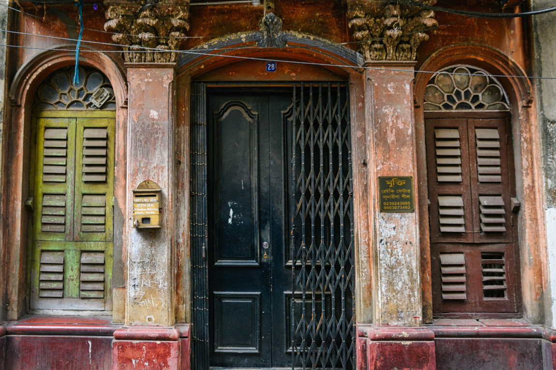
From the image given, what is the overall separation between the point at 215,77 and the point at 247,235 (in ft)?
6.79

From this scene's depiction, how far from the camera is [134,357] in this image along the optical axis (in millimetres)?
4148

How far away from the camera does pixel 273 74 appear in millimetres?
4836

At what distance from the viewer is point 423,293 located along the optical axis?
180 inches

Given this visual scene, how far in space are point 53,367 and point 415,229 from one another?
4.54 meters

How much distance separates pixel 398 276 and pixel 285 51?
3018 mm

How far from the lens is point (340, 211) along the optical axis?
470cm

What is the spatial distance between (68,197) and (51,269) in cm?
92

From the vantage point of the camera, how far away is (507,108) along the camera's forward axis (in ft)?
16.2

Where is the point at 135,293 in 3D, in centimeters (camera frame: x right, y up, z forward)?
(-162, -123, 429)

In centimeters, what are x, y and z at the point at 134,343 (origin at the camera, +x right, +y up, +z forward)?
(-158, -175, 416)

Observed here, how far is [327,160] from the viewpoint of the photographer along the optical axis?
4836 millimetres

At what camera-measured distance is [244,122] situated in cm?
495

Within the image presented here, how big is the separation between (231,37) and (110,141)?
201 cm

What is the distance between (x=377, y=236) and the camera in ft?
14.3

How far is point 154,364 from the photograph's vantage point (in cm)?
415

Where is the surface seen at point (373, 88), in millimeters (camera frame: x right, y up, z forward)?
(1122, 1142, 4461)

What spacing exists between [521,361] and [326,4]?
4855 mm
